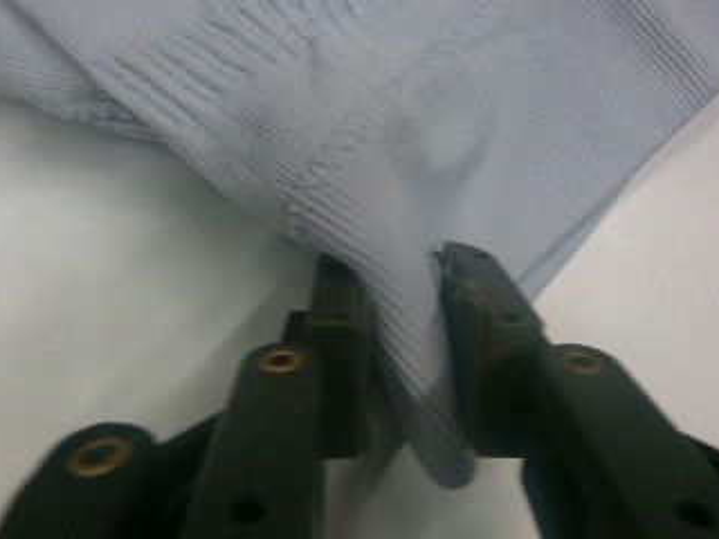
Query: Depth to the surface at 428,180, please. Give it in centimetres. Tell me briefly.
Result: Roughly 10.4 centimeters from the viewpoint.
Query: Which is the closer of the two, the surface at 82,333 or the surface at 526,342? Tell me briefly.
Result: the surface at 526,342
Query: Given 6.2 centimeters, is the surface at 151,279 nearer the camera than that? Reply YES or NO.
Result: NO
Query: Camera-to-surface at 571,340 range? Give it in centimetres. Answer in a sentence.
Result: The depth is 11.6 centimeters.
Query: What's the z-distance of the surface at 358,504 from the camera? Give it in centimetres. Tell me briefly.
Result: 10.5 centimeters, roughly.
